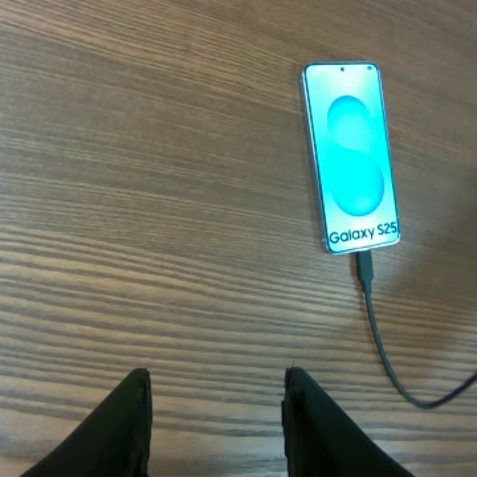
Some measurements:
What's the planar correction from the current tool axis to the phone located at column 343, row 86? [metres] 0.094 m right and 0.033 m up
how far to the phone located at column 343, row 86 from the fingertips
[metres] 0.296 m
